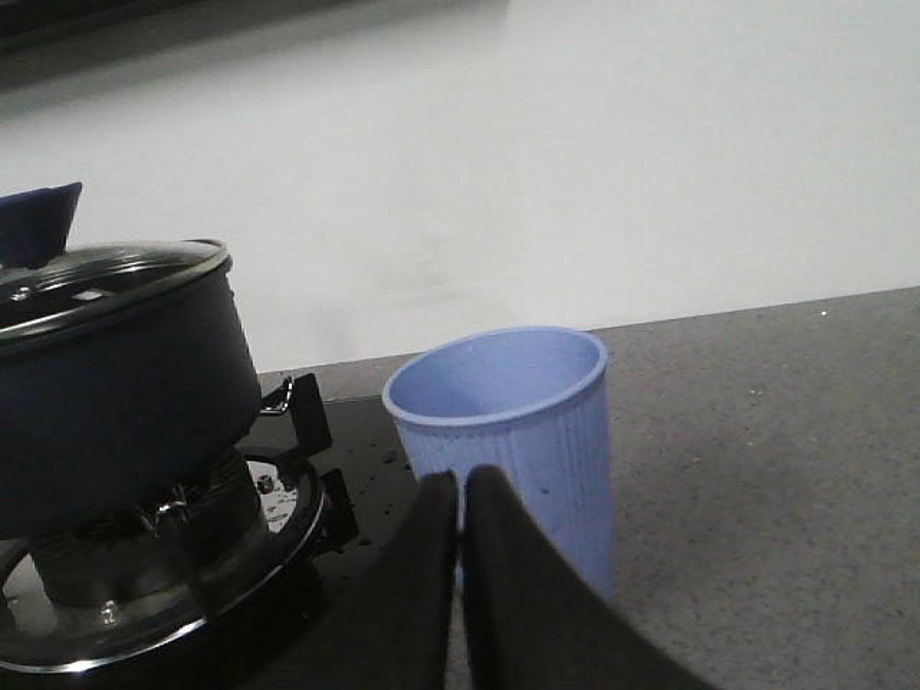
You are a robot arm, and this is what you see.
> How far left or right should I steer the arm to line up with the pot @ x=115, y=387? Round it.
Estimate: 14 centimeters left.
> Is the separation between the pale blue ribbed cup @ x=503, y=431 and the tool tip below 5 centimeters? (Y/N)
N
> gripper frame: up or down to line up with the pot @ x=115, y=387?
The gripper should go down.
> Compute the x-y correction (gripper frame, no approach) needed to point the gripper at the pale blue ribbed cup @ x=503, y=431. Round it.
It's 1 centimeter right and 4 centimeters down.
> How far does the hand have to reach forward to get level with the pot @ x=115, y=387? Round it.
Estimated 15 centimeters.
